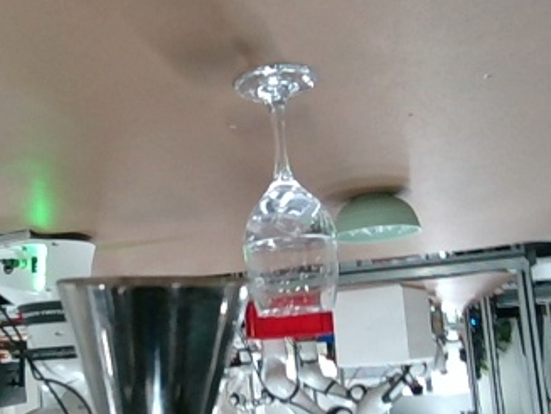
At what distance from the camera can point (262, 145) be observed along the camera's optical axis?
728 millimetres

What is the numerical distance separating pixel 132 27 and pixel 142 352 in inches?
14.49

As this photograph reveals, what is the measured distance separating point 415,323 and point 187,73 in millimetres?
2083

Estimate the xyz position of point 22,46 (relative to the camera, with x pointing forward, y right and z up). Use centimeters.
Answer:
(45.5, -17.8, 11.4)

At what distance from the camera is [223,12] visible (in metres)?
0.449

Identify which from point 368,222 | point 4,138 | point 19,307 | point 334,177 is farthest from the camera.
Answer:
point 19,307

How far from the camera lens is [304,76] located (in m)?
0.561

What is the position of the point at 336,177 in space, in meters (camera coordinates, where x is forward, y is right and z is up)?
(0.899, 0.078, 0.038)

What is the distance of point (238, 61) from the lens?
1.713 ft

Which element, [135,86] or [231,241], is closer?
[135,86]

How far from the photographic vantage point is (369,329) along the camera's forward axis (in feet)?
7.902

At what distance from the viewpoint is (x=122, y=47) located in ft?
1.563

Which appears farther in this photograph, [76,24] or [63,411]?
[63,411]

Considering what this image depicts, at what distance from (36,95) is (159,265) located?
989mm

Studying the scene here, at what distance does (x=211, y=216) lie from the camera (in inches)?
41.70

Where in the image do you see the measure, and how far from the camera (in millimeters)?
(154, 376), 125 millimeters

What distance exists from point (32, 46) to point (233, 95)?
0.188 metres

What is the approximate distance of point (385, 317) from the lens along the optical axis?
2.401 meters
